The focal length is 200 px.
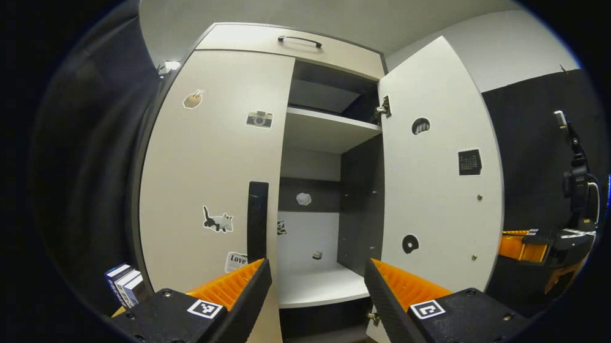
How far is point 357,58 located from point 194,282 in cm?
69.1

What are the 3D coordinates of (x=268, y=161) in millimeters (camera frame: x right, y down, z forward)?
(-63, -20, 326)

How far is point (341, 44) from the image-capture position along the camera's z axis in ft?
1.45

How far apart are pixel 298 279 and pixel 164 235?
383mm

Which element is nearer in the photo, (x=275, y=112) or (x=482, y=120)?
(x=482, y=120)

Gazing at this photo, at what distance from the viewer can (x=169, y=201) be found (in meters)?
0.27

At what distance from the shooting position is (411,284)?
0.293ft

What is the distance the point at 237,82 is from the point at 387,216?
1.441 ft

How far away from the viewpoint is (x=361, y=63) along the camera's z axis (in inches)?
17.30

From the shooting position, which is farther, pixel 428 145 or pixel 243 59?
pixel 243 59

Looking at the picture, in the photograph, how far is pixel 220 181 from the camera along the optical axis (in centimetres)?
29.8

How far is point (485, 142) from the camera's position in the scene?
16.8 cm

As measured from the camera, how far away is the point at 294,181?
0.66 m

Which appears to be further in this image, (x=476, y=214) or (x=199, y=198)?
(x=199, y=198)

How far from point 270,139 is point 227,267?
0.26 meters

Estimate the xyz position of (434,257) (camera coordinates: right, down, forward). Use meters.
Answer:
(0.197, 0.152, 0.226)

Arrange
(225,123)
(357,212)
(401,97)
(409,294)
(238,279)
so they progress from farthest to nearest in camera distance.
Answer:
1. (357,212)
2. (401,97)
3. (225,123)
4. (238,279)
5. (409,294)

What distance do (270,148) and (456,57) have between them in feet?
1.22

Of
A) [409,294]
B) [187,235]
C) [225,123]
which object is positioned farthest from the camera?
[225,123]

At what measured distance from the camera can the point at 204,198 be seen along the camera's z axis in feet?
0.94

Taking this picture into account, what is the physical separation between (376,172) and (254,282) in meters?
0.42

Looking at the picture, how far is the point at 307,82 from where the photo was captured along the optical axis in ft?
1.66

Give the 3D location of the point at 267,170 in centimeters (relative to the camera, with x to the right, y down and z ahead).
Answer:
(-6.3, -0.2, 32.3)
